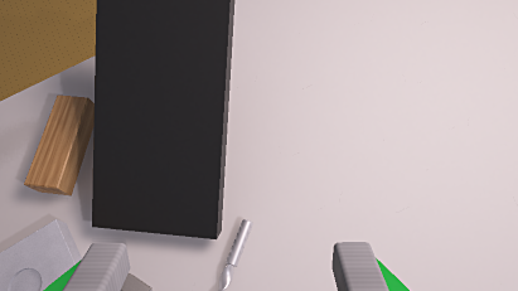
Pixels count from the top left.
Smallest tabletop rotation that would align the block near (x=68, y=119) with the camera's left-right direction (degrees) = 83
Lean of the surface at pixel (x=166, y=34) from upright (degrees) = 61
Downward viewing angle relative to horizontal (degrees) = 67
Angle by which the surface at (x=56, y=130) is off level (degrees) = 0
